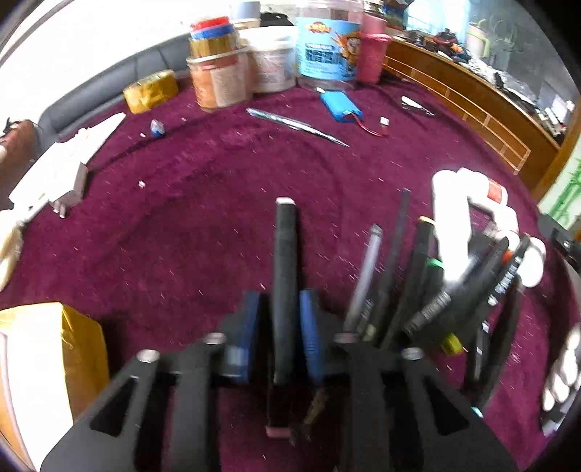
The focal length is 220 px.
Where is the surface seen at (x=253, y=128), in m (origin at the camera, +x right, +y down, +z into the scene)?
(-0.029, -0.124, 0.229)

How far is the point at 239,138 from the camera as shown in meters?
0.219

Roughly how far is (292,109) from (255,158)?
11.2 centimetres

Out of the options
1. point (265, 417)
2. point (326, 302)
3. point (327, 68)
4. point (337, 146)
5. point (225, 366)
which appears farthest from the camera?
point (327, 68)

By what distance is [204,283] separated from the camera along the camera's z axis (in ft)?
0.446

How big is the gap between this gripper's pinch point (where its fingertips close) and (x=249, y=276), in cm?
2.3

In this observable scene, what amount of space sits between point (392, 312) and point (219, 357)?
99 mm

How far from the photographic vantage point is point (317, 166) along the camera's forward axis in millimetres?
191

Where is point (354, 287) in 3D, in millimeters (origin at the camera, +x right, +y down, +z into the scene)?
(47, 30, 131)

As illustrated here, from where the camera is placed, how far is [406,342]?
99mm

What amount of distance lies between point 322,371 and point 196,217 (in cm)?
14.1

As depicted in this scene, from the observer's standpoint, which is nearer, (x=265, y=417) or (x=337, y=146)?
(x=265, y=417)

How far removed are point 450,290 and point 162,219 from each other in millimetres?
211

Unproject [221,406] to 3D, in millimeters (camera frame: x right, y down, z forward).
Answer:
(-32, 92, 95)

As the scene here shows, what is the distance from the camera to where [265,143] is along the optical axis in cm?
21.2

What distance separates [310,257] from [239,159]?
11.8 centimetres

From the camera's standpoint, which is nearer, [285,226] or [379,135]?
[285,226]

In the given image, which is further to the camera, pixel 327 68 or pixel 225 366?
pixel 327 68

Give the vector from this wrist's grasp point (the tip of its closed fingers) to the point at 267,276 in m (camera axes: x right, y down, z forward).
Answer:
(-0.007, -0.011, 0.007)

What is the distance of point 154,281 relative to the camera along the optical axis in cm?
13.6

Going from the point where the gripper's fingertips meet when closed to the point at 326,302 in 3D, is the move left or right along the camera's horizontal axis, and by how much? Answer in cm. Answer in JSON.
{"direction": "right", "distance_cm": 2.8}

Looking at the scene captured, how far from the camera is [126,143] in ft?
0.797

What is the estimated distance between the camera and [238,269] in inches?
5.54

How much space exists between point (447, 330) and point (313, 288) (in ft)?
0.277

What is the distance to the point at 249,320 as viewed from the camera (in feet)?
0.297

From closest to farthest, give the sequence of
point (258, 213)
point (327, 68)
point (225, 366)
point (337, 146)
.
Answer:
point (225, 366) → point (258, 213) → point (337, 146) → point (327, 68)

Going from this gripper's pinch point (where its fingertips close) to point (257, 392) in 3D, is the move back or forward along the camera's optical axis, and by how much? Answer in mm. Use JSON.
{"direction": "back", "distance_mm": 31}
